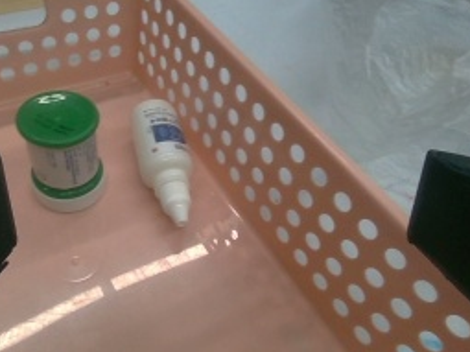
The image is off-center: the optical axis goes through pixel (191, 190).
Give me the signed offset of the jar from the camera along each of the axes x right, y down, z forward, in cm. (-6.3, -1.7, 18.9)
Identify the bottle and give its position relative to the camera as x, y, z in cm, using the axes x right, y down, z forward. (-1.6, -1.8, 22.0)
